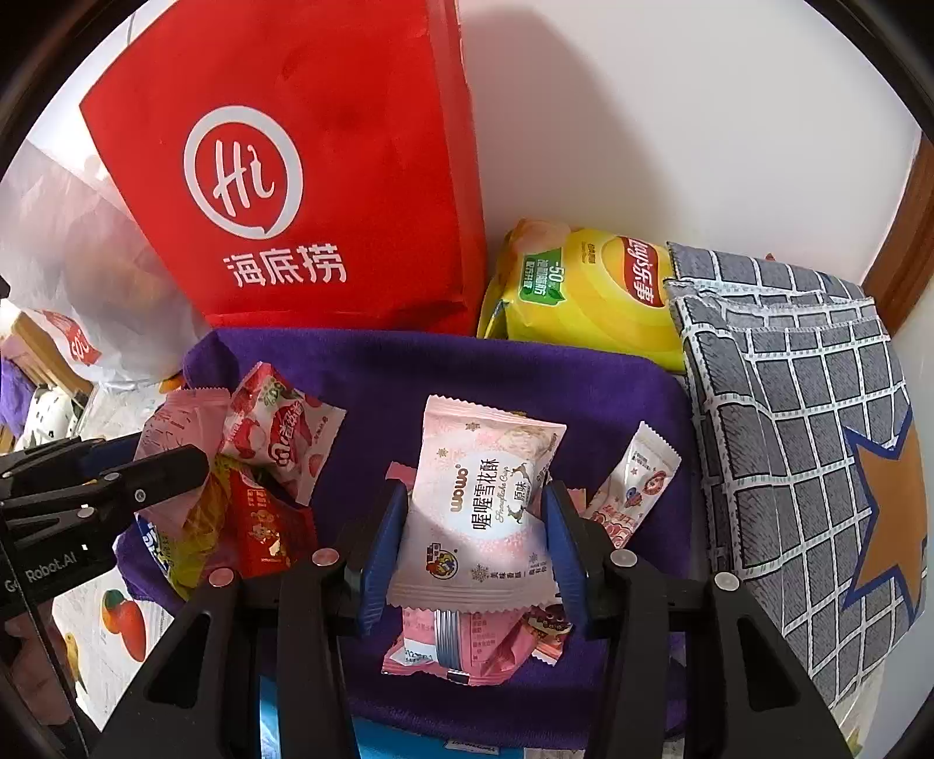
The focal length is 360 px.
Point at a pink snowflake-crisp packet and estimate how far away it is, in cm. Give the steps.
Pixel: (484, 508)
Endpoints: (411, 499), (543, 527)
Size in the image = √((543 − 411)² + (527 − 499)²) = 135 px
Physical size ≈ 4.2 cm
Distance from the camera = focal length × physical size / size in the image = 360 × 4.2 / 135 = 11.2 cm
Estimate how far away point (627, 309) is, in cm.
21.1
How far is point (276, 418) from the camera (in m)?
0.190
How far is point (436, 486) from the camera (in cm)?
11.2
